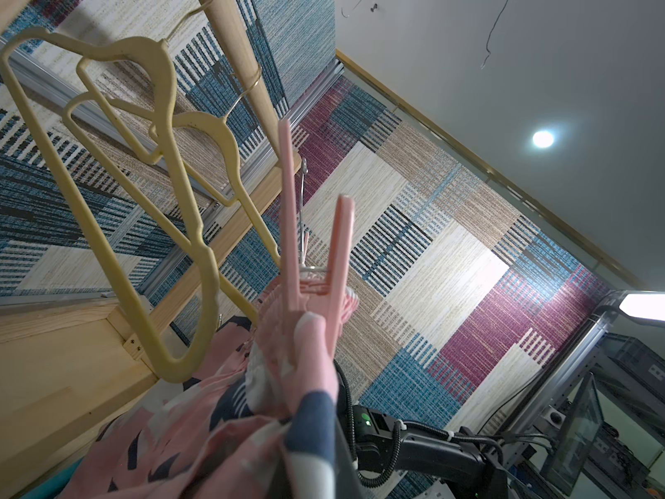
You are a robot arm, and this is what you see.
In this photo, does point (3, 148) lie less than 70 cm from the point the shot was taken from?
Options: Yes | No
Yes

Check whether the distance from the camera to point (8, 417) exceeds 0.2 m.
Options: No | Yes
Yes

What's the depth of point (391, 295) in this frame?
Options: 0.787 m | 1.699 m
0.787 m

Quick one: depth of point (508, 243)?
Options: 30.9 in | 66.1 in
30.9 in

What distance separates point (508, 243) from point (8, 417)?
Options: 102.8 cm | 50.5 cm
102.8 cm

